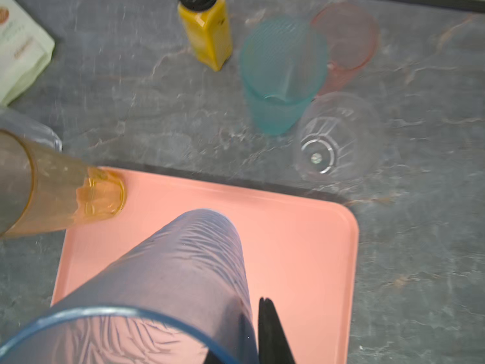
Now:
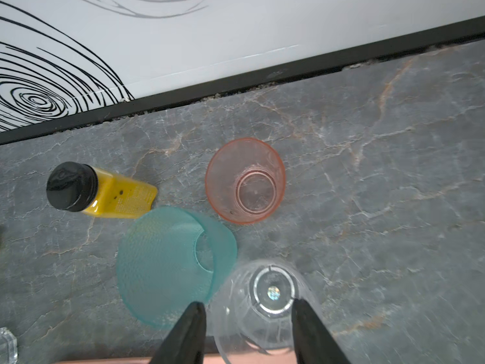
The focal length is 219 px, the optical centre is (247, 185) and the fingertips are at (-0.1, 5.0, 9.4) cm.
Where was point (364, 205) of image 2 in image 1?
[403, 115]
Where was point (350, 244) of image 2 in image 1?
[384, 140]
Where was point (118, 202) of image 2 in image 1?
[217, 30]
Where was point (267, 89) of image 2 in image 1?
out of view
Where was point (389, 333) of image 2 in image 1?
[394, 209]
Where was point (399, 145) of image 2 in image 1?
[443, 79]
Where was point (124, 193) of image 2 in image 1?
[223, 24]
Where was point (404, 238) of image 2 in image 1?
[425, 146]
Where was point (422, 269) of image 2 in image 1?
[431, 171]
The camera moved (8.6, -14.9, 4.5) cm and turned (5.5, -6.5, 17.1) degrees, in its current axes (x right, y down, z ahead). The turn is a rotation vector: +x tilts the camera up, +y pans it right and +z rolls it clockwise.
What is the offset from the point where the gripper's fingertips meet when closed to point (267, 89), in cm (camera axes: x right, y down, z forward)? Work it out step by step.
Match in image 1: out of view, so can't triangulate
Depth by eye ≈ 29.0 cm
Right of the camera ≈ 2.6 cm
Down from the camera ≈ -12.0 cm
Offset = (right, down, depth) - fingertips = (2.6, -12.0, 29.0) - (-0.1, 5.0, 9.4) = (2.7, -17.0, 19.6) cm
Is that point where the fingertips would close? no
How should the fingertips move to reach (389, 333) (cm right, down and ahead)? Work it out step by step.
Match in image 1: (394, 209)
Lens distortion: small
With the camera's turn undone = (394, 209) rotated by (-5.5, 6.5, -17.1) degrees = (438, 181)
Shift in y = 181 - 333 = -152 px
Pixels from centre = 181 - 185 = -4 px
Depth = (focal length * move down - pixels from centre * move ahead) / shift = (219 * (-14.9) - (-4) * 4.5) / (-152) = (-3263.1 - (-18)) / (-152) = -3245.1 / (-152) = 21.3 cm
Right of the camera ≈ 13.9 cm
Down from the camera ≈ 13.5 cm
Offset = (right, down, depth) - fingertips = (13.9, 13.5, 21.3) - (-0.1, 5.0, 9.4) = (14.0, 8.5, 11.9) cm
Is that point where the fingertips would close? no
